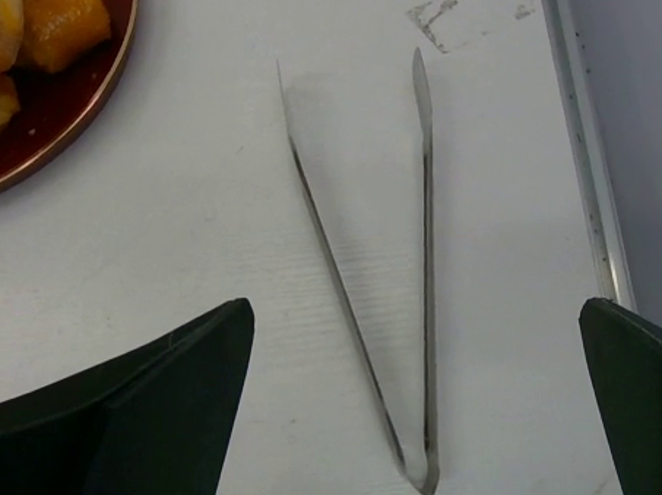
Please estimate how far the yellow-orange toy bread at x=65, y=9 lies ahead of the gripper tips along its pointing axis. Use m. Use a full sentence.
Counting only the direction the gripper points, the yellow-orange toy bread at x=65, y=9 is ahead of the jaw tips by 0.230 m.

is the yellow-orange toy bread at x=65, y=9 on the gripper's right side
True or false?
false

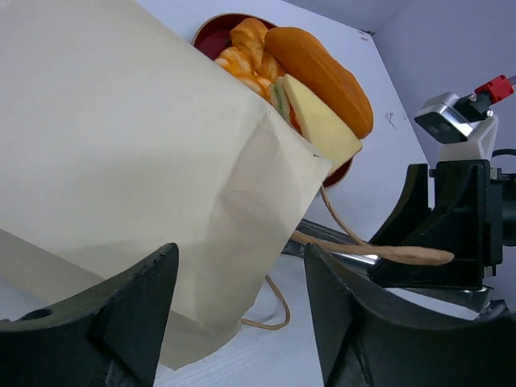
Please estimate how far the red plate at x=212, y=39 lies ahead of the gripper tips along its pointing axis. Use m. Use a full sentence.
Counting only the direction the gripper points, the red plate at x=212, y=39 is ahead of the jaw tips by 0.384 m.

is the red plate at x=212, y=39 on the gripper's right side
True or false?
false

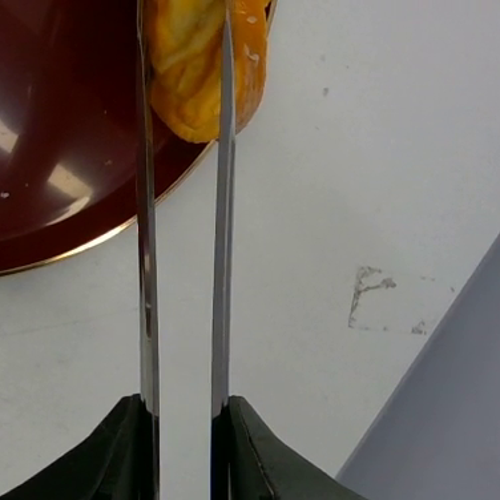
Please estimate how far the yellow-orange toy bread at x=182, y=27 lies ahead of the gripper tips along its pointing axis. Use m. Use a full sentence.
Counting only the direction the gripper points, the yellow-orange toy bread at x=182, y=27 is ahead of the jaw tips by 0.115 m.

